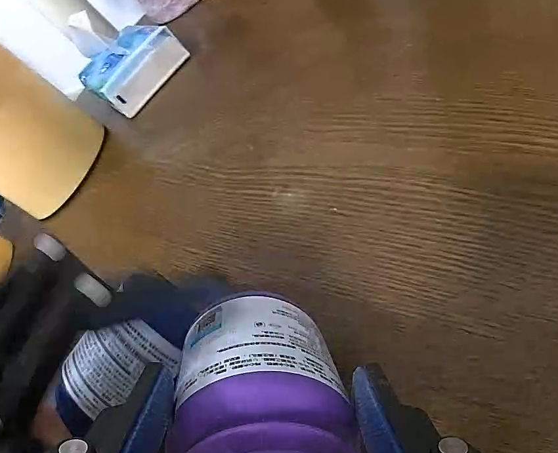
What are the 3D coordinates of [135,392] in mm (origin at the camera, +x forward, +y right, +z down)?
(95, -38, 43)

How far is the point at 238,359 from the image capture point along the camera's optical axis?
110mm

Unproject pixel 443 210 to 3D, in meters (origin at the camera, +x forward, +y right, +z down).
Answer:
(0.191, 0.082, -0.009)

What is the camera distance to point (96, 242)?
0.33 metres

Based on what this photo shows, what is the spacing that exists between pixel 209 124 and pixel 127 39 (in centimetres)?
18.3

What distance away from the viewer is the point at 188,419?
9.8 centimetres

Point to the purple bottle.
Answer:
(261, 410)

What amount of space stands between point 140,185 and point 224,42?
18.5cm

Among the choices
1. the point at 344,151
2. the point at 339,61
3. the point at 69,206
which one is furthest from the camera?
the point at 69,206

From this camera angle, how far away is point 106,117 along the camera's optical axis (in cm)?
46.3

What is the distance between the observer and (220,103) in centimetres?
33.7

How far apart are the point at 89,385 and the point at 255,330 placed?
0.07 meters

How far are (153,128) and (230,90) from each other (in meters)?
0.09

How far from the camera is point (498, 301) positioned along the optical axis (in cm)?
15.6

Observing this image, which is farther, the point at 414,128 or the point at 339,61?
the point at 339,61

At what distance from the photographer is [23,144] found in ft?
1.12

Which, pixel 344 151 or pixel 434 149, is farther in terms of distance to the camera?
pixel 344 151

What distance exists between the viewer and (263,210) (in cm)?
24.9
